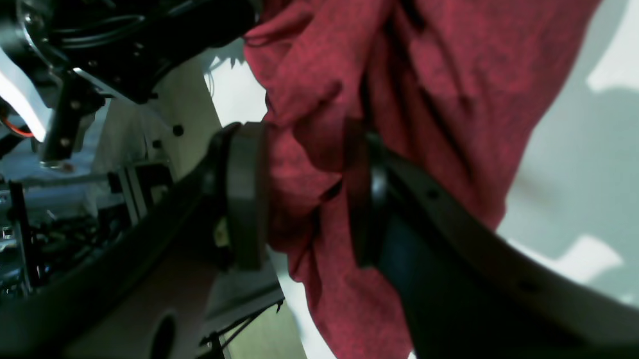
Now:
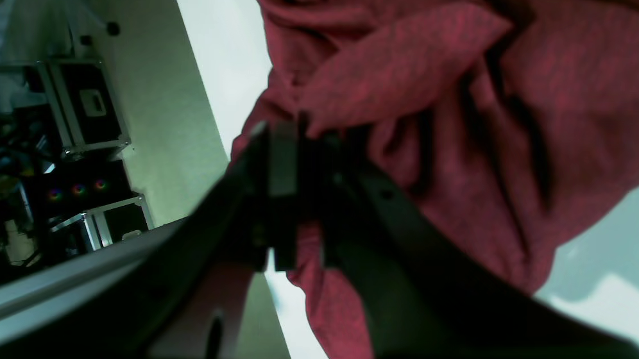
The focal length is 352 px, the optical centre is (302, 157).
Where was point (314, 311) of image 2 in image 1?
[315, 306]
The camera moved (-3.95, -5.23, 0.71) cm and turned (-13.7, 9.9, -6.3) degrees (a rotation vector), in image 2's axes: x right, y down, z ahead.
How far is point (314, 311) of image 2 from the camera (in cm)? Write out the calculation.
Match in image 1: (315, 306)
Lens distortion: small
Without the rotation = (315, 306) rotated by (13.7, -9.9, 6.3) degrees = (244, 213)
Disparity in y = 213 - 311 = -98 px
Pixels from centre = 213 - 157 = 56 px
Depth = (focal length · move down - pixels from centre · move ahead) / disparity = (352 · (-5.23) - 56 · 0.71) / (-98) = (-1840.96 - 39.76) / (-98) = -1880.72 / (-98) = 19.2 cm
